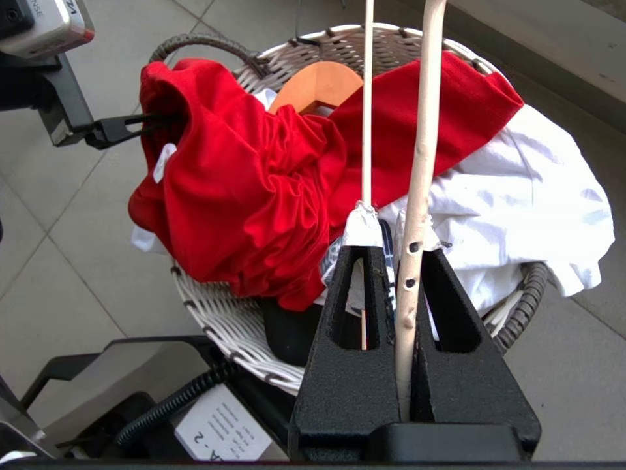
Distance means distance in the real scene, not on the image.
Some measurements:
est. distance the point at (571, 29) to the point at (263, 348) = 0.490 m
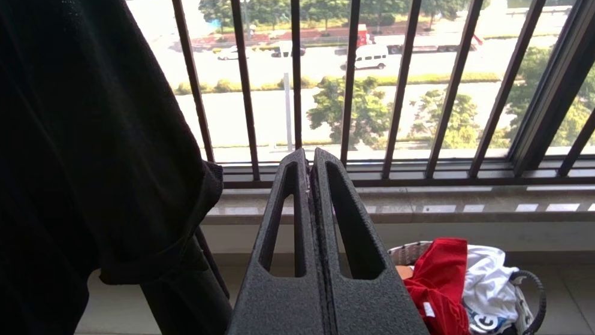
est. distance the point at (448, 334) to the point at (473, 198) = 0.523 m
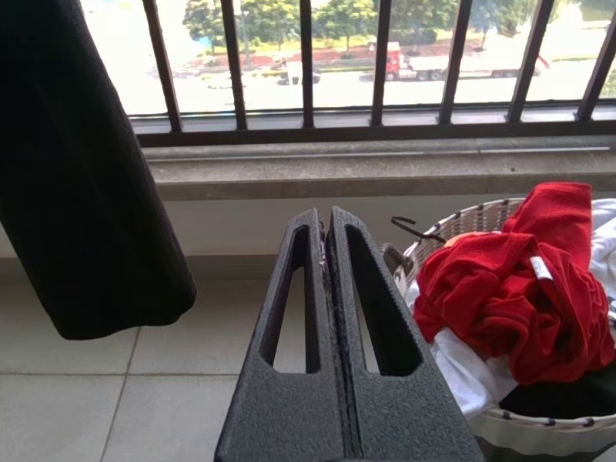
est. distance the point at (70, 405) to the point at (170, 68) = 0.646 m
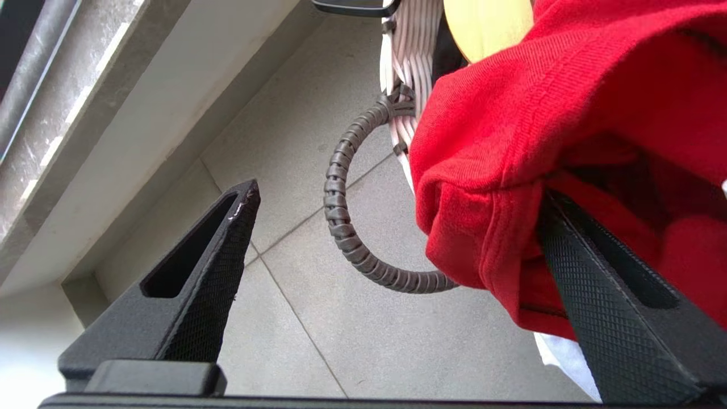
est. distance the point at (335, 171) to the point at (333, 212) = 0.023 m
